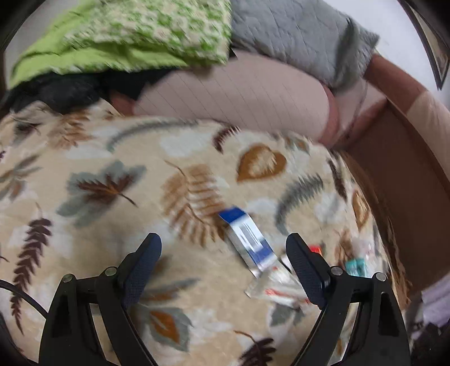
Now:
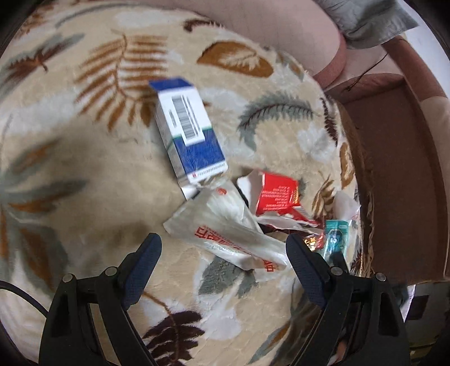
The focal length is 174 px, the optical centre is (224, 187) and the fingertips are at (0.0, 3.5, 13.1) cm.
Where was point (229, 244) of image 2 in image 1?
[284, 295]
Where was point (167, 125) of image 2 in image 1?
[241, 242]
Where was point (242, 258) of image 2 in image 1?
[292, 302]
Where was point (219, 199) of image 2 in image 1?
[274, 272]
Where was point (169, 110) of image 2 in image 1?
[240, 235]
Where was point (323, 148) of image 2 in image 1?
[336, 209]
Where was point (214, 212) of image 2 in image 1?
[273, 280]
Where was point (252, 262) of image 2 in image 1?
[298, 302]
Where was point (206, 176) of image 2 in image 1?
[266, 264]
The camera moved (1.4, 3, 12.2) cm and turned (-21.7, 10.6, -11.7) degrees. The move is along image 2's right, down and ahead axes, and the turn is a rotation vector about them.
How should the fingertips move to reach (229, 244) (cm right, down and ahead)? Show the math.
In image 1: (284, 295)
Lens distortion: too large to triangulate
Depth ~ 13.2 cm
Right of the camera ~ 0.5 cm
Down from the camera ~ 4.5 cm
Offset = (right, down, depth) - fingertips = (0.5, 4.5, 13.2) - (0.0, 3.5, 13.1) = (0.5, 1.0, 0.1) cm
Would closing now pinch that exact spot? maybe
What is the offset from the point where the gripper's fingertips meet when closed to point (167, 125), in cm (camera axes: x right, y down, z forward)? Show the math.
In image 1: (241, 242)
Lens distortion: too large to triangulate
Depth ~ 11.5 cm
Right of the camera ~ -4.1 cm
Down from the camera ~ -4.4 cm
Offset = (right, down, depth) - fingertips = (-4.1, -4.4, 11.5) - (0.0, 3.5, 13.1) = (-4.1, -7.9, -1.6) cm
Would closing now pinch that exact spot? no
